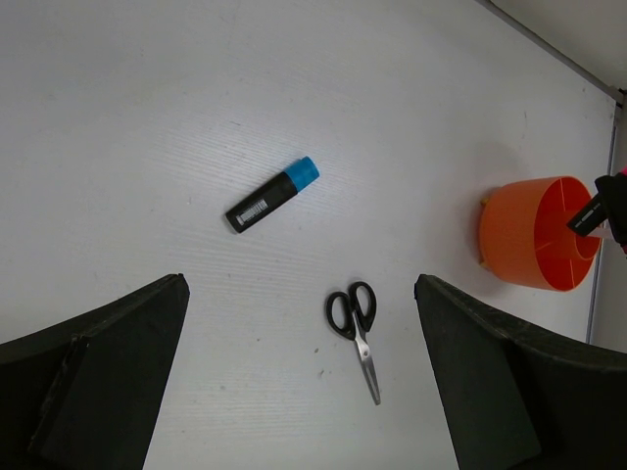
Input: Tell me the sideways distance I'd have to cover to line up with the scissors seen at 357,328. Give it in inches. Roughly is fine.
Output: right: 2 inches
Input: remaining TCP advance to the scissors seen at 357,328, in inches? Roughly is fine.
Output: 5 inches
